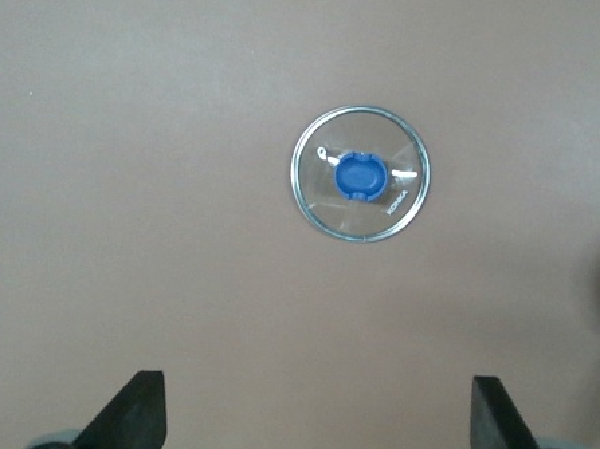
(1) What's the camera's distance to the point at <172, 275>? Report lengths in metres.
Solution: Estimated at 0.699 metres.
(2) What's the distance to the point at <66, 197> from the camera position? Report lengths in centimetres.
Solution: It's about 70.0 centimetres away.
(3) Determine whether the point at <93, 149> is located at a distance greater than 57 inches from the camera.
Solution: No
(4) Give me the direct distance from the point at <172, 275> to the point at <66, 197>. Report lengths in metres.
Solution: roughly 0.169 metres
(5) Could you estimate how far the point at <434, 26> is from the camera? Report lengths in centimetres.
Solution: I'd say 61.6 centimetres.
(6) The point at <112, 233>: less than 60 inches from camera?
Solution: Yes
